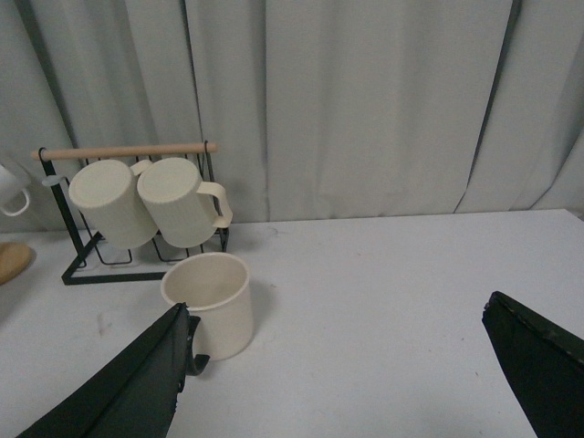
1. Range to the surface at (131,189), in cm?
43.1
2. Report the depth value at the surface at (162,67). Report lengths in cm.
47.4
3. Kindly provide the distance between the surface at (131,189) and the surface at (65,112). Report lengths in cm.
21.1
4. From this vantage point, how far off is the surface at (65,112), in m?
0.528
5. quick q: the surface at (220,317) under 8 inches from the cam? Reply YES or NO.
NO
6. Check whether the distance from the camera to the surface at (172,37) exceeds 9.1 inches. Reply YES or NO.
YES
